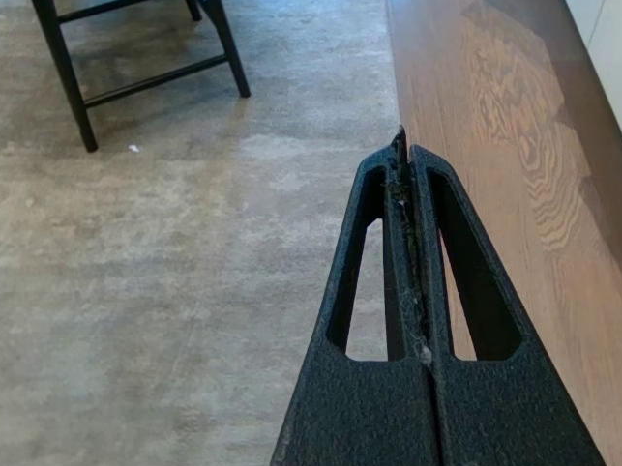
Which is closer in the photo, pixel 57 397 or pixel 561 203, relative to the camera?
pixel 57 397

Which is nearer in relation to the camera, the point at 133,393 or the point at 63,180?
the point at 133,393

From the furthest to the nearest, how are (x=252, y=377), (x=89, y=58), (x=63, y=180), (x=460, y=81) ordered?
1. (x=89, y=58)
2. (x=460, y=81)
3. (x=63, y=180)
4. (x=252, y=377)

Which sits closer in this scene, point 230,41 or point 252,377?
point 252,377

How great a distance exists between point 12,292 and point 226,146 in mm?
556

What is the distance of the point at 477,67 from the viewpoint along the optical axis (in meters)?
1.619

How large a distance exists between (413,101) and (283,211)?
456 millimetres

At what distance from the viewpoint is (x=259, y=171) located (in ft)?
4.789

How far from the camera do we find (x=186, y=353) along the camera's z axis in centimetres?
121.6

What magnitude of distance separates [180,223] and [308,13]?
2.559ft

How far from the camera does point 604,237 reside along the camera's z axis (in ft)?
4.243

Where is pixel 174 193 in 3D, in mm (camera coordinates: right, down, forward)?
(-308, -89, 1439)

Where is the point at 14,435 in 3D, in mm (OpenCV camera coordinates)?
(-522, 357, 1156)

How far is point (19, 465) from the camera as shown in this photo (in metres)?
1.127

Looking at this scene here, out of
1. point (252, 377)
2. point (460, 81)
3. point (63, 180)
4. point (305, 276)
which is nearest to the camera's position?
point (252, 377)

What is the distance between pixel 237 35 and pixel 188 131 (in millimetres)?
372

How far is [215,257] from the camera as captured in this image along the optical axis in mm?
1333

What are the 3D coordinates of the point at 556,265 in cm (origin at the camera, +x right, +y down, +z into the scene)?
(50.4, 6.7, 126.6)

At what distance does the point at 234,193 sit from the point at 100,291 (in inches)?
13.76

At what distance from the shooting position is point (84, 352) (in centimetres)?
123.6

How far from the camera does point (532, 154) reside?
1438 millimetres

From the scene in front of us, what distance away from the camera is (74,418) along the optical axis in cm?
116.4

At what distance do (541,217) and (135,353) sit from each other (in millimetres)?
878
